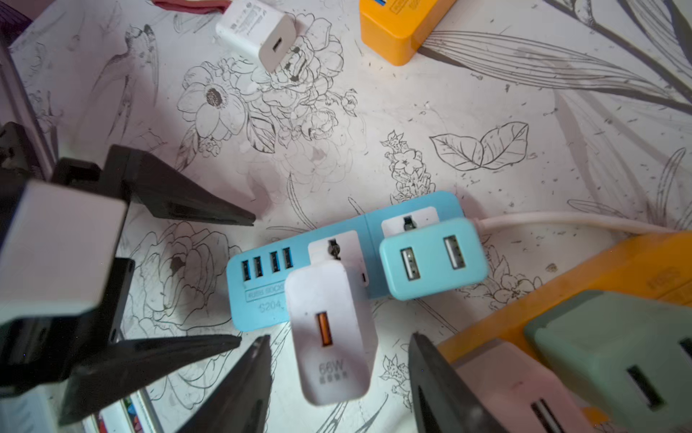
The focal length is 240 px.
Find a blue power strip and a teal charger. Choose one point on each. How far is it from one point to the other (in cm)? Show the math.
Blue power strip: pixel (258, 269), depth ~ 15.4 cm
Teal charger: pixel (433, 257), depth ~ 9.9 cm
Offset in the image plane ~ 9.2 cm
Depth offset = 15.4 - 9.9 = 5.5 cm
Straight-line distance = sqrt(offset in the image plane**2 + depth offset**2) = sqrt(9.2**2 + 5.5**2) = 10.7 cm
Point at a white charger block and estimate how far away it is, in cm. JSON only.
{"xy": [258, 30], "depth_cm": 21.3}
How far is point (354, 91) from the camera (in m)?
0.210
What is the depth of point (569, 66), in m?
0.175
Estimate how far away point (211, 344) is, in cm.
14.5
